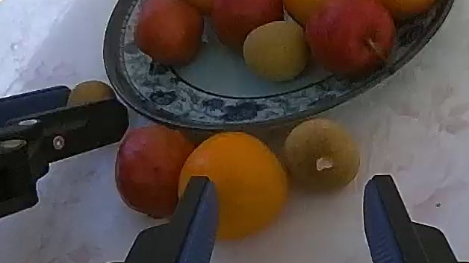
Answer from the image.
Operator: To reach the blue-patterned plate seen at (211, 92) in this image, which way should the red apple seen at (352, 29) go vertically?
Robot: down
Operator: Moving the red apple toward the blue-patterned plate seen at (211, 92): is that a move to the left or to the right in this view?
Robot: left
Operator: Seen in the photo, is the orange seen at (249, 176) positioned left or right of the red apple?
Robot: left
Operator: To get the yellow-green fruit seen at (274, 49) over to the red apple, would it have to go right or left in the image?
Robot: right
Operator: Hey, in this wrist-cam shot, is the red apple down or up from the orange seen at (249, 176)?
Robot: up
Operator: Please say whether the red apple is too wide for gripper fingers that open to 5.6 cm.
Robot: no
Operator: Vertical direction only, in the image: which way is the yellow-green fruit seen at (274, 49) from the orange seen at (249, 176), up or down?
Robot: up
